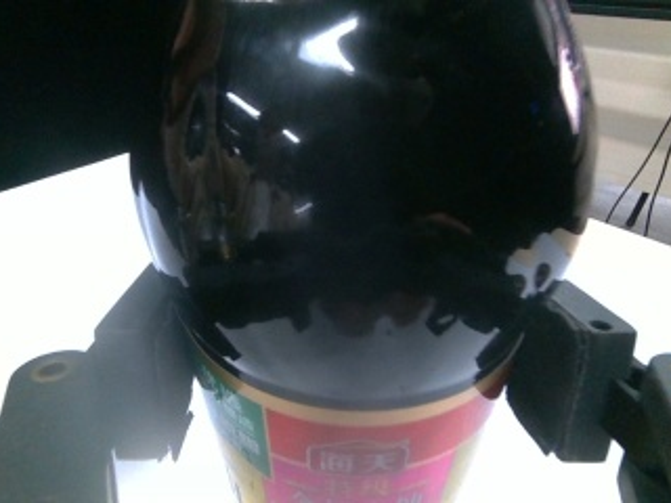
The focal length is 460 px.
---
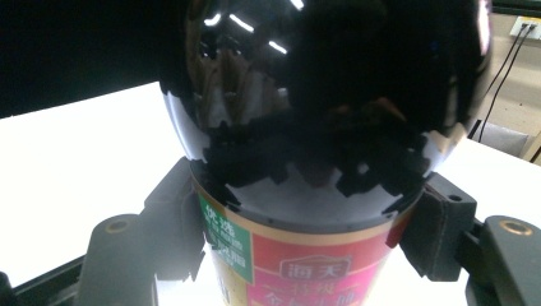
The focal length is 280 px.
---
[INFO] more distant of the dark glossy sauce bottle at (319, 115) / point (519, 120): point (519, 120)
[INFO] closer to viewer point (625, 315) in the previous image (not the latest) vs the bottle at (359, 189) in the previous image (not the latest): the bottle at (359, 189) in the previous image (not the latest)
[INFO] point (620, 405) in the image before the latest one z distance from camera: 0.07 m
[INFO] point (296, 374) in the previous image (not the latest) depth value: 0.06 m
